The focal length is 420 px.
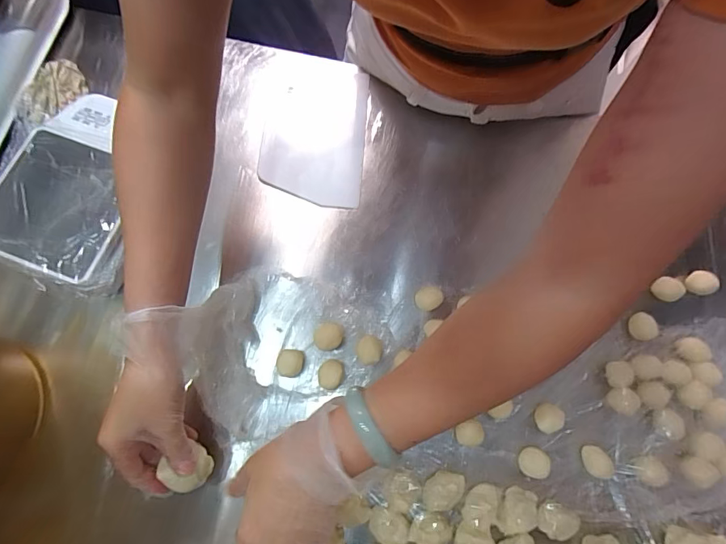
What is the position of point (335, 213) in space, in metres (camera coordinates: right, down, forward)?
(-0.034, -0.072, 0.518)

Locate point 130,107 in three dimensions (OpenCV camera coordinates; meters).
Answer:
(-0.186, -0.132, 0.337)

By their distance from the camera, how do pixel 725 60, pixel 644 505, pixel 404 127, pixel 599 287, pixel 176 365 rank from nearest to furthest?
pixel 725 60
pixel 599 287
pixel 176 365
pixel 644 505
pixel 404 127

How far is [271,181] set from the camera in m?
0.516

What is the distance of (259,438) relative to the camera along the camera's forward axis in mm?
430

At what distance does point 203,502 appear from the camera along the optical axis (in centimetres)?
44.4

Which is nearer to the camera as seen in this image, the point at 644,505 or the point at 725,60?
the point at 725,60

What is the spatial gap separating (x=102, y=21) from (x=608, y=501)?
846mm

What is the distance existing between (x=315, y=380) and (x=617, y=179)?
1.140 ft

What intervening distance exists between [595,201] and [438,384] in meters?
0.145

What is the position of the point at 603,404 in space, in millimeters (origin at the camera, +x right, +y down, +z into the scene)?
(252, 138, 439)

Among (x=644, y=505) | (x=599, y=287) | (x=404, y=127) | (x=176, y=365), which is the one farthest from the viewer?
(x=404, y=127)

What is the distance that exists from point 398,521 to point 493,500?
94 millimetres

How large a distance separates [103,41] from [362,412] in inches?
24.17

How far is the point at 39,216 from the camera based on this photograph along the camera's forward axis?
17.82 inches

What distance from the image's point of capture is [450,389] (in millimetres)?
273

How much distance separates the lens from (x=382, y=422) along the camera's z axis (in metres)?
0.285

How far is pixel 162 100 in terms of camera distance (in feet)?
1.110

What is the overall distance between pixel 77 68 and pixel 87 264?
0.295m

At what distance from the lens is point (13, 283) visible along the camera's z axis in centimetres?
61.2

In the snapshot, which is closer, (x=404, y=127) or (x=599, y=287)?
(x=599, y=287)

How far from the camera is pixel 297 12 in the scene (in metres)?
0.917

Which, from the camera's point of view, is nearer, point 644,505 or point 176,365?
point 176,365
